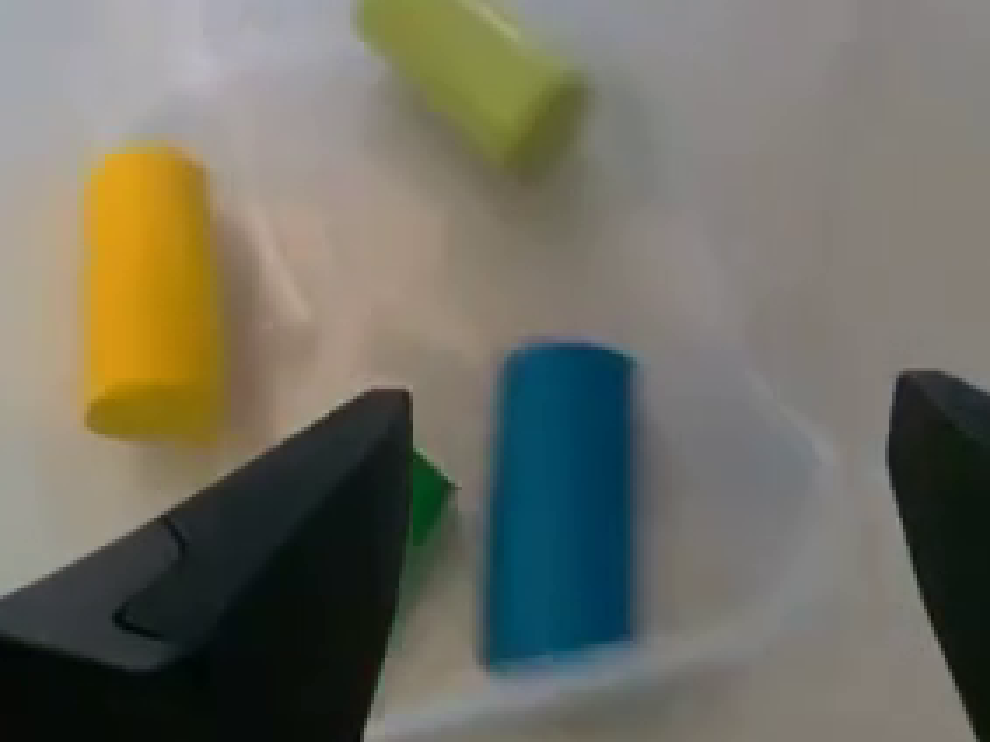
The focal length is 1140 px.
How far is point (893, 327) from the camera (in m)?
0.25
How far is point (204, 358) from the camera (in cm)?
23.6
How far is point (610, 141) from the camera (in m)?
0.28
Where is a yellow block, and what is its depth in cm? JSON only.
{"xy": [152, 236], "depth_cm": 24.4}
